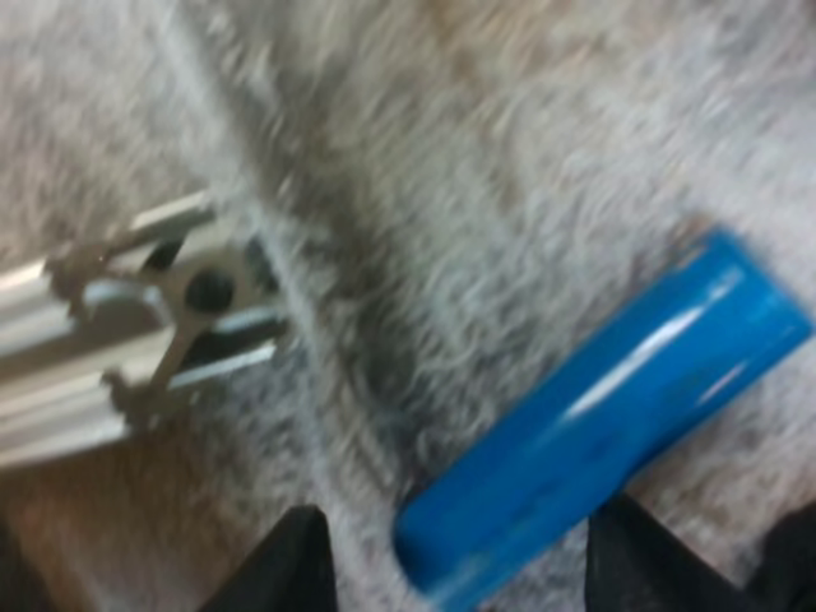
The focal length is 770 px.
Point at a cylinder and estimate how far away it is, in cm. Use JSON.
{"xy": [715, 324], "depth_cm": 9.3}
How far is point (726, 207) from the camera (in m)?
0.097
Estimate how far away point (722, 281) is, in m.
0.092
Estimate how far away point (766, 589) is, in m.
0.110
